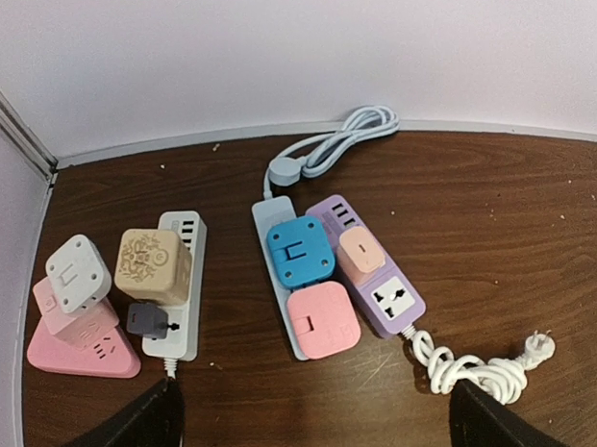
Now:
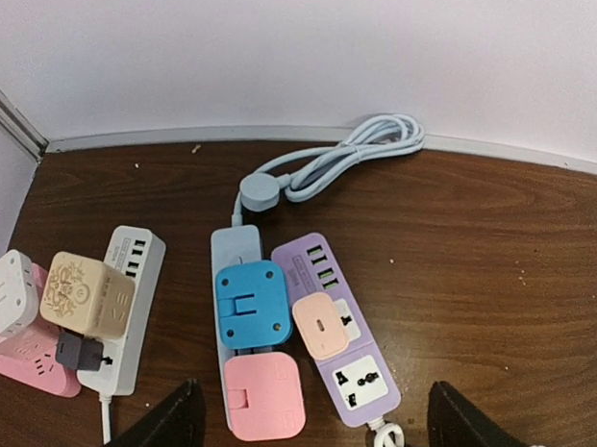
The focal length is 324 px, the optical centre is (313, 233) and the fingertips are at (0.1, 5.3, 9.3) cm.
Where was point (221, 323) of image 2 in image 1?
[278, 269]
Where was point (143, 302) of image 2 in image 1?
[197, 272]
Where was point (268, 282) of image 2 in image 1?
[311, 230]
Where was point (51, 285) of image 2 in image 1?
[125, 258]
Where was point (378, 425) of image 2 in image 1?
[412, 332]
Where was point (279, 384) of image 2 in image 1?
[335, 306]
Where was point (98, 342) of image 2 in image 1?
[163, 311]
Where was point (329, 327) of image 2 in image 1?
[368, 248]
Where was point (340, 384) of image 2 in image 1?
[378, 301]
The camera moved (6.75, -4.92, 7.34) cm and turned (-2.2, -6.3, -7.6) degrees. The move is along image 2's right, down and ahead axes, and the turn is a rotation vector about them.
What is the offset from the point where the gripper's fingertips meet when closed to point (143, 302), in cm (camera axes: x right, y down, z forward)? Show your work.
Same point in image 1: (197, 272)
Lens distortion: too large to triangulate
Depth by eye ≈ 26.7 cm
Right of the camera ≈ -15.6 cm
Down from the camera ≈ 6.3 cm
Offset = (right, down, depth) - fingertips = (-15.6, 6.3, 26.7) - (0.1, 5.3, 9.3) = (-15.7, 1.0, 17.4) cm
If I closed now, would that point be between the fingertips? no
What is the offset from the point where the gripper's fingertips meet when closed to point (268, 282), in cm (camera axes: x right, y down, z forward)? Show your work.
Same point in image 1: (311, 230)
Lens distortion: small
Corrected for the turn = (311, 230) rotated by (2.2, 6.3, 7.6) degrees = (348, 220)
Shift in x = 348 - 268 = 80 px
Pixels from centre = 348 - 313 = 35 px
Depth = (focal length × move right - pixels from centre × move ahead) / shift = (324 × 6.75 - 35 × 7.34) / 80 = (2187 - 256.9) / 80 = 1930.1 / 80 = 24.1 cm
Right of the camera = (x - centre x) × depth / focal length = (268 - 313) × 24.1 / 324 = -3.3 cm
Down from the camera = (y - centre y) × depth / focal length = (282 - 233) × 24.1 / 324 = 3.6 cm
Offset = (right, down, depth) - fingertips = (-3.3, 3.6, 24.1) - (0.1, 5.3, 9.3) = (-3.4, -1.7, 14.8) cm
If I closed now, would that point be between the fingertips? no
